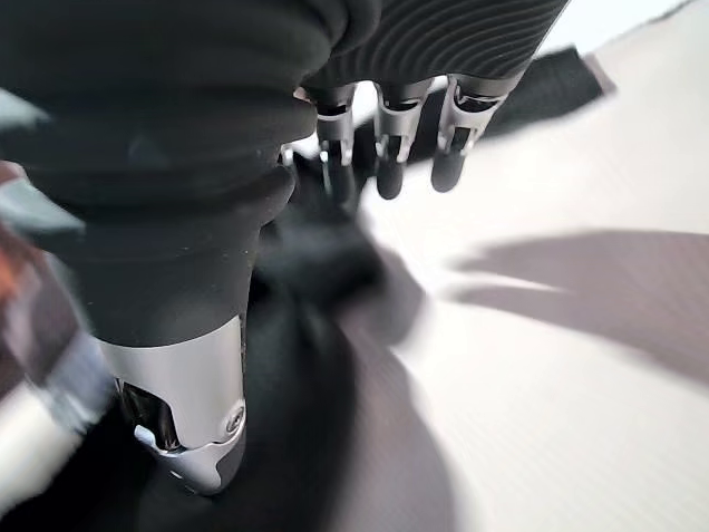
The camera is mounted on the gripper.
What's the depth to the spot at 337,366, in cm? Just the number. 13.1
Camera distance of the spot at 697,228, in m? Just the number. 0.159
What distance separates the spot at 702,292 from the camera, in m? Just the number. 0.138
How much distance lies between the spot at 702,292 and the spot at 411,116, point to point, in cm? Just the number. 13.0
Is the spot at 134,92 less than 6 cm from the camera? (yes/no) yes
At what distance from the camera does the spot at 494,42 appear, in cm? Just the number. 8.9
